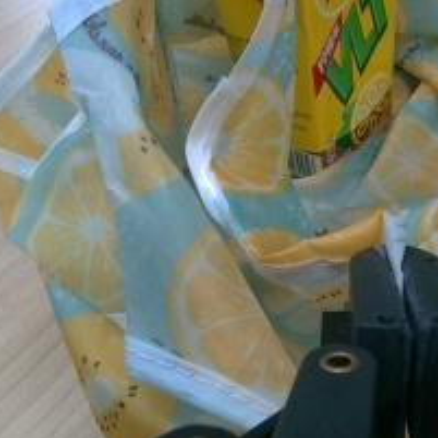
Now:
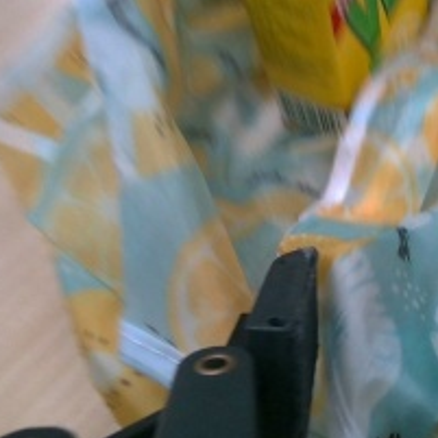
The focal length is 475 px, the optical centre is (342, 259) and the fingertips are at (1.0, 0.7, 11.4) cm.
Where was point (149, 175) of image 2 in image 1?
[139, 194]
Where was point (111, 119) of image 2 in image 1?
[97, 140]
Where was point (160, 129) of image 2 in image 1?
[146, 150]
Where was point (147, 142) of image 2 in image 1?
[134, 162]
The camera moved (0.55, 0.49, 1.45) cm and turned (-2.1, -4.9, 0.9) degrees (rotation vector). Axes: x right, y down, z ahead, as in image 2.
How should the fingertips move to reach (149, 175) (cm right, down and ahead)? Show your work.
In image 1: (139, 194)
Lens distortion: small
Without the rotation = (139, 194) rotated by (2.1, 4.9, -0.9) degrees = (183, 181)
Shift in x = 183 − 149 = 34 px
Pixels from centre = 183 − 342 = -159 px
Depth = (focal length × move right − pixels from centre × move ahead) ÷ shift = (475 × 0.55 − (-159) × 1.45) ÷ 34 = (261.25 − (-230.55)) ÷ 34 = 491.8 ÷ 34 = 14.5 cm
Right of the camera = (x − centre x) × depth ÷ focal length = (149 − 342) × 14.5 ÷ 475 = -5.9 cm
Down from the camera = (y − centre y) × depth ÷ focal length = (175 − 259) × 14.5 ÷ 475 = -2.6 cm
Offset = (right, down, depth) − fingertips = (-5.9, -2.6, 14.5) − (1.0, 0.7, 11.4) = (-6.9, -3.3, 3.1) cm
Between the fingers? no
